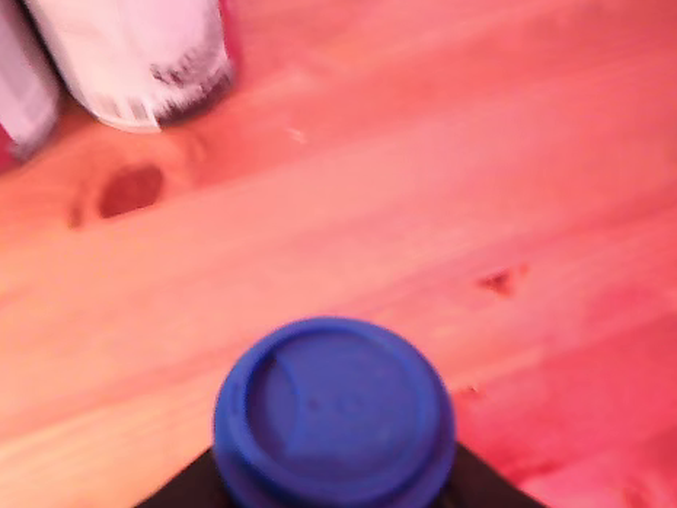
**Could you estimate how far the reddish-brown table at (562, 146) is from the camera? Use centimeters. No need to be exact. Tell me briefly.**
35 centimeters.

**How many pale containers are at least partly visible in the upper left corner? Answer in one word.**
Two

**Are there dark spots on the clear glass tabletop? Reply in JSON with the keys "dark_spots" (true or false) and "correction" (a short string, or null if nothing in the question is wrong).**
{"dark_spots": true, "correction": "The tabletop is wooden, not clear glass."}

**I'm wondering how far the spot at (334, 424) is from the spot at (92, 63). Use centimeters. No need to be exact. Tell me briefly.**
Close to 26 centimeters.

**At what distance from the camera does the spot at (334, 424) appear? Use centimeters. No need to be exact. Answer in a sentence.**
I'd say 9 centimeters.

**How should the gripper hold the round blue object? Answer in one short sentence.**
Hold it gently by its sides so that it isn't crushed or dropped.

